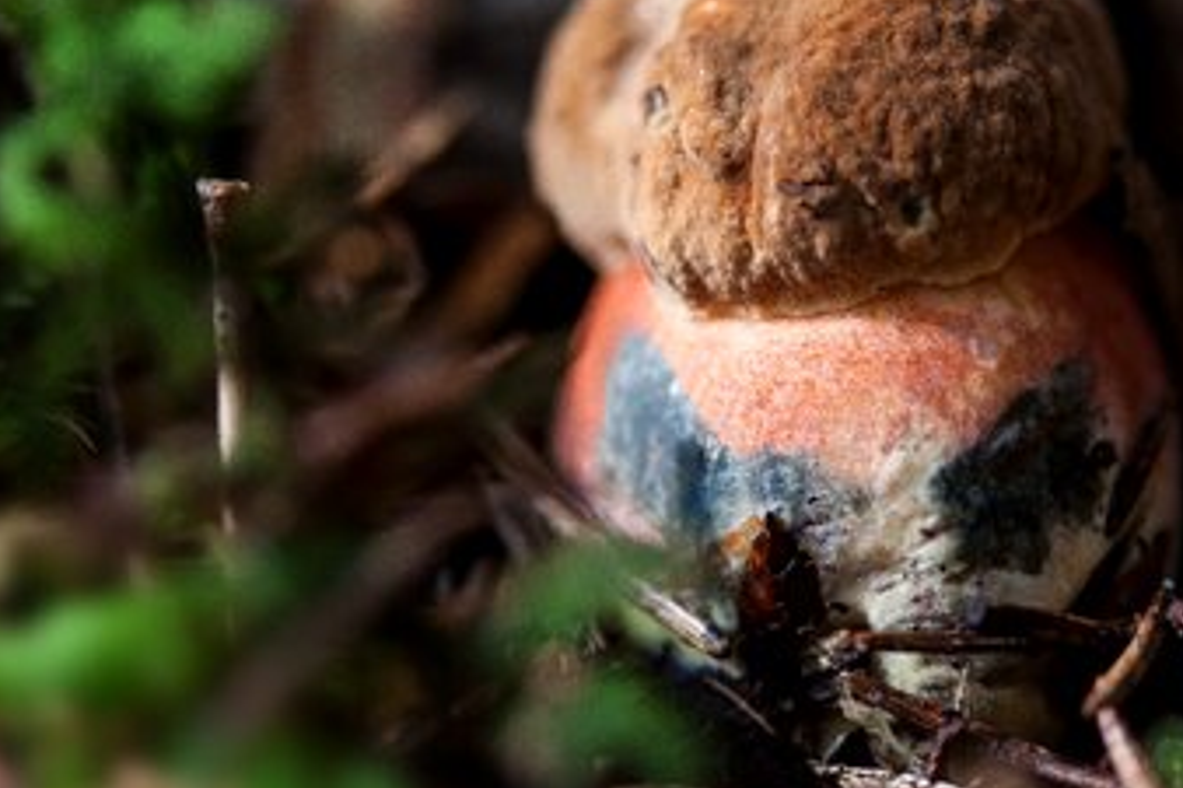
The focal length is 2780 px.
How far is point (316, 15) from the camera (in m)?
0.276
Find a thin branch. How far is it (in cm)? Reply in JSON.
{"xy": [225, 320], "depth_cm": 21.4}
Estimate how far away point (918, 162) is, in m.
0.206
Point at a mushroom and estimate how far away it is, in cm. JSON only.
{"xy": [855, 257], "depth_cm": 20.8}
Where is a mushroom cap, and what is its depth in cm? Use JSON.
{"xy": [827, 89], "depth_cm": 20.8}
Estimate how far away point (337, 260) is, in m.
0.251
